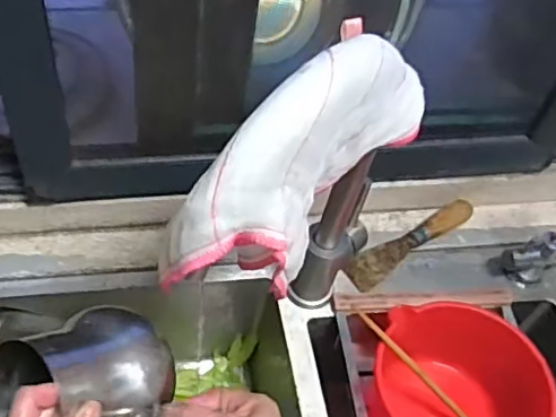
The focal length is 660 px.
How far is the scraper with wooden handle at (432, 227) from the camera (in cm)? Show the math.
Endpoints: (350, 281), (468, 200)
Physical span: about 16.7 cm
Span in the image = sqrt((468 - 350)^2 + (281 - 200)^2) = 143 px
Distance = focal length * physical span / span in the image = 660 * 16.7 / 143 = 77.1 cm
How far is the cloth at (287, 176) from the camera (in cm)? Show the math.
Endpoints: (372, 33), (163, 286)
Physical span: about 21.0 cm
Span in the image = sqrt((372 - 163)^2 + (286 - 33)^2) = 328 px
Distance = focal length * physical span / span in the image = 660 * 21.0 / 328 = 42.3 cm
